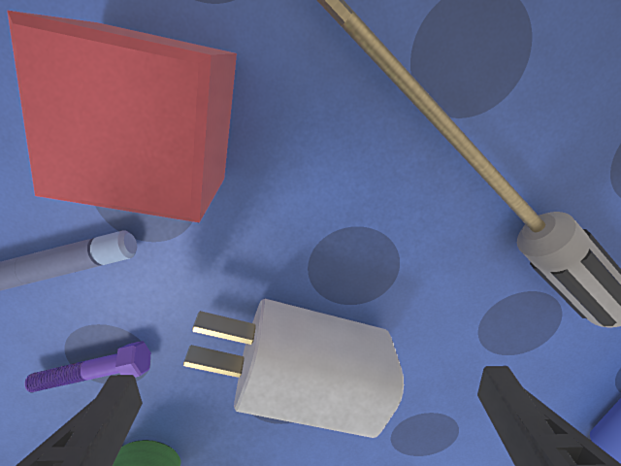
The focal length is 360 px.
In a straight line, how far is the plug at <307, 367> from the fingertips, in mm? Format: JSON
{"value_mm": 4}
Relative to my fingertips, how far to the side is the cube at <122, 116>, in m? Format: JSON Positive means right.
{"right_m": -0.029}
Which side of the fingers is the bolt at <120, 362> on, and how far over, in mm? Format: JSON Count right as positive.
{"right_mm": -56}
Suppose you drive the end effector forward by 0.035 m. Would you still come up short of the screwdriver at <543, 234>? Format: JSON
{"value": false}
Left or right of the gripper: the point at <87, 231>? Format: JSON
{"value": "left"}
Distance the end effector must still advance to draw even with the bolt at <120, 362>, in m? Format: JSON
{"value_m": 0.020}
